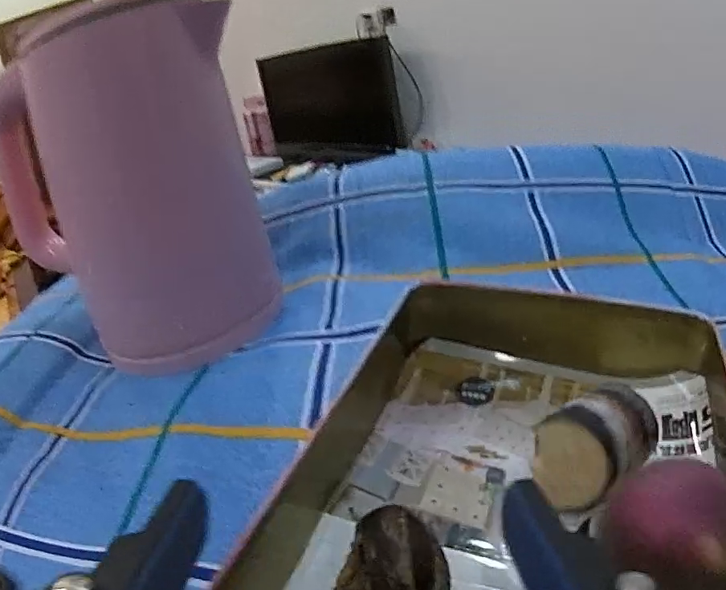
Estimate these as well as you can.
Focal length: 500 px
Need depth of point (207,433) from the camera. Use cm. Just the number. 22.5
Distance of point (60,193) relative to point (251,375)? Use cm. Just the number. 15.8
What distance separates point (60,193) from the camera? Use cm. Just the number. 24.4
